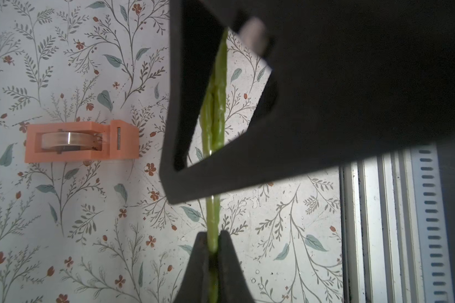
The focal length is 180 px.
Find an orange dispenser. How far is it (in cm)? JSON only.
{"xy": [69, 141], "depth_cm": 20.7}
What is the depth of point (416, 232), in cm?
25.9
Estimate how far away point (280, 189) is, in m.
0.265
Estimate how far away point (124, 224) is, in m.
0.260
